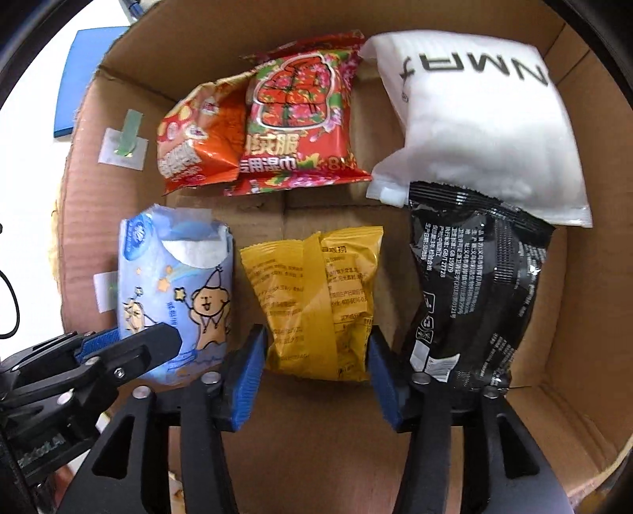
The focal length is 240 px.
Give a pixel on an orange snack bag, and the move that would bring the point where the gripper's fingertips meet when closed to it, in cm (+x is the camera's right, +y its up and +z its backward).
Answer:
(197, 146), offset (-4.9, 8.7, 4.6)

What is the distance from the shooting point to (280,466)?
3.46 inches

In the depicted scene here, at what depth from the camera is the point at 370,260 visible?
0.10 m

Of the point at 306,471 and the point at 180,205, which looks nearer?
the point at 306,471

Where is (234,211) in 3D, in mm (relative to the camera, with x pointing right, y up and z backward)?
(-46, 33, -134)

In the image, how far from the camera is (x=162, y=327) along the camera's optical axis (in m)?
0.10

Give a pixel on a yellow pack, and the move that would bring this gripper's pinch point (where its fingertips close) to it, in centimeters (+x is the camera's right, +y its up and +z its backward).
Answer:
[316,297], offset (0.0, 2.5, 3.6)

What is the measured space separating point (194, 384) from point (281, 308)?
0.04 meters

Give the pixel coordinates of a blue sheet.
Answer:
(79, 79)

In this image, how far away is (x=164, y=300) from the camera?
0.345 feet

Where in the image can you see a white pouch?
(474, 131)

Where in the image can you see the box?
(585, 356)

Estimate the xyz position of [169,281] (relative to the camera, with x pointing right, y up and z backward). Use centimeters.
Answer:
(-7.2, -0.7, -10.8)

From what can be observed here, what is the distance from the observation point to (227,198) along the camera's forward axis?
135mm

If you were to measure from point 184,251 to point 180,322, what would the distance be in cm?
3.6

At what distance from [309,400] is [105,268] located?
15.9 cm

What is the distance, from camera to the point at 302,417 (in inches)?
4.84

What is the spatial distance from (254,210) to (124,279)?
3.39 inches

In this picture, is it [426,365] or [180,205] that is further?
[180,205]

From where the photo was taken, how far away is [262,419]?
12.1 centimetres

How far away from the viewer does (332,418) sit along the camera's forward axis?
121 millimetres

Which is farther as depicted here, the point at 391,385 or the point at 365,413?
the point at 365,413

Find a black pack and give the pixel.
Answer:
(474, 292)
